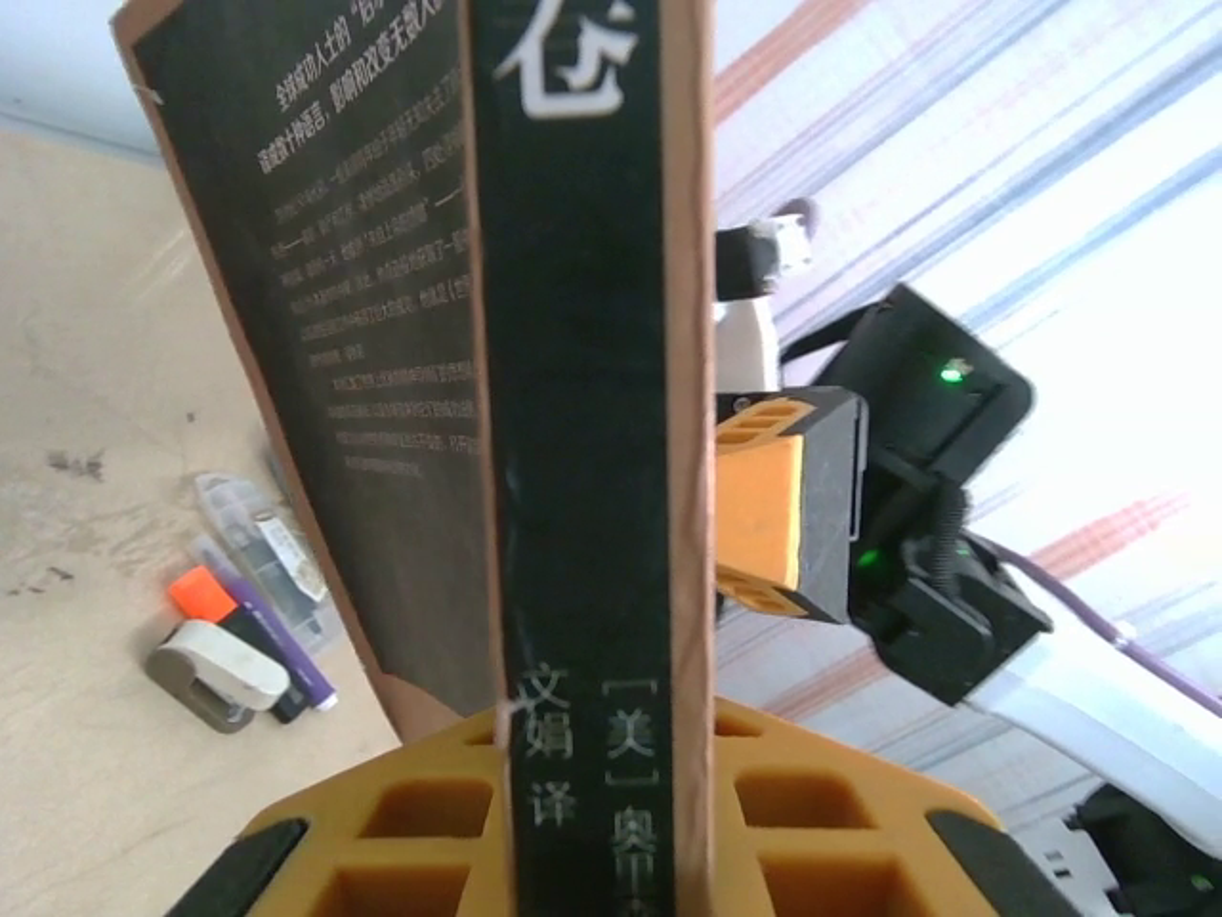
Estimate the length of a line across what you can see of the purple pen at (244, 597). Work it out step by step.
Actual size: about 13.6 cm
Opposite edges: (197, 537), (331, 707)
Size in pixels = sqrt((331 - 197)^2 + (707 - 537)^2) = 216 px
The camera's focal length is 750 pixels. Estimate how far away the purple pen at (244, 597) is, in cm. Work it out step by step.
Distance = focal length * actual size / size in pixels = 750 * 13.6 / 216 = 47.2 cm
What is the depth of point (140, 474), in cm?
46.1
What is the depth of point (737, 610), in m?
0.76
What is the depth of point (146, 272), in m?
0.57
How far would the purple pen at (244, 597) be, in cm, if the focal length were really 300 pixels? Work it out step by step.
Distance = focal length * actual size / size in pixels = 300 * 13.6 / 216 = 18.9 cm
